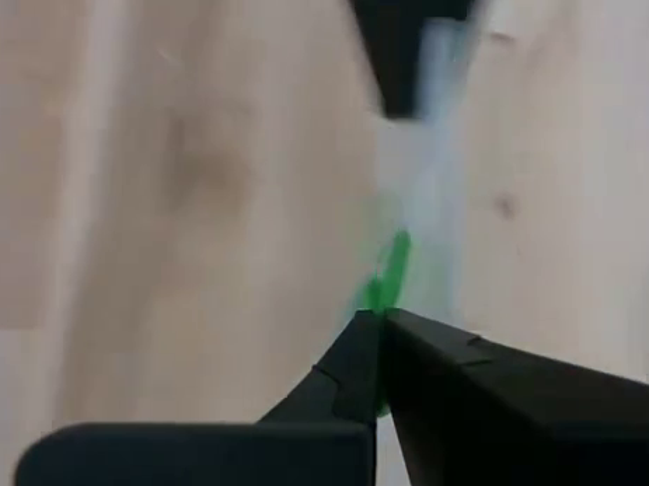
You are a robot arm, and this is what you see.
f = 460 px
Question: what's the real distance point (11, 216) to point (373, 406)
Answer: Roughly 206 millimetres in a straight line.

Question: What distance is point (366, 269) from the camera at?
Answer: About 221 millimetres from the camera.

Question: distance from camera to point (65, 125)?
Answer: Looks like 213 millimetres.

